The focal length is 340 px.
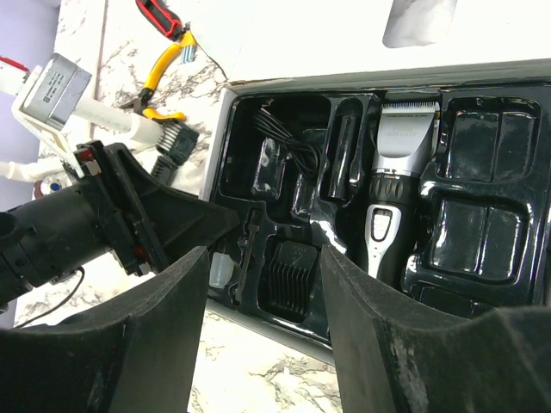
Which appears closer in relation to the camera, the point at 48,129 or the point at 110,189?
the point at 48,129

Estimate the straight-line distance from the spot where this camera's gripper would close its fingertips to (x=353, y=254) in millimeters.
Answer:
111

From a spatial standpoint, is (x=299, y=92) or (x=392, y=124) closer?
(x=392, y=124)

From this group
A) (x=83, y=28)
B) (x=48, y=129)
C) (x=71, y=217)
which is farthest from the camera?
(x=83, y=28)

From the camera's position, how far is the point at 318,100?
0.931 feet

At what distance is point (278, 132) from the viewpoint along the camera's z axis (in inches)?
12.54

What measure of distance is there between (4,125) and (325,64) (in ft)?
2.402

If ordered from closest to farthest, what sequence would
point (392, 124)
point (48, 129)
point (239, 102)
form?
point (48, 129) → point (392, 124) → point (239, 102)

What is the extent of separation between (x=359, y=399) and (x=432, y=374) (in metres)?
0.037

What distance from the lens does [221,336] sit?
362 mm

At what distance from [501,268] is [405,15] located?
0.755ft

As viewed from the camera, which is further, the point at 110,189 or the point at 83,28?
the point at 83,28

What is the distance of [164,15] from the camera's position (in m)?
0.474

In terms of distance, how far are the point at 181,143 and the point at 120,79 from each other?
218 mm

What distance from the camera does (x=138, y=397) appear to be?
0.239 ft

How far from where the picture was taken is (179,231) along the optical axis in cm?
26.2

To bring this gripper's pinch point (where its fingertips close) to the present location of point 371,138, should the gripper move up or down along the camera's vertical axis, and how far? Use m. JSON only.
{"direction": "up", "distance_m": 0.072}

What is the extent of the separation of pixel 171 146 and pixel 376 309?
1.318 ft

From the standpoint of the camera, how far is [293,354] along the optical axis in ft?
1.026

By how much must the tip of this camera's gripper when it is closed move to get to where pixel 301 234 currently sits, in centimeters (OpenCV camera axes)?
(2.5, 0.1, 12.2)

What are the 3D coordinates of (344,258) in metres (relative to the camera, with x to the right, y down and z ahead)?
(0.024, 0.018, 0.122)

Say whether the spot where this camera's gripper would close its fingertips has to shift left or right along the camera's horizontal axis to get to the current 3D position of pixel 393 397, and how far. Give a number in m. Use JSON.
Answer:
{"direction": "right", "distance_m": 0.028}

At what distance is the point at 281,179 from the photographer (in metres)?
0.308

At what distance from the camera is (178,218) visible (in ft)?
0.862

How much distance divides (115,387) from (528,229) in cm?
21.5

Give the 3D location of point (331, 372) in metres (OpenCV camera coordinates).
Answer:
(0.047, 0.142, 0.291)

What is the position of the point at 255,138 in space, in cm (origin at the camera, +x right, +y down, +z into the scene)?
(-2.2, -6.9, 33.4)
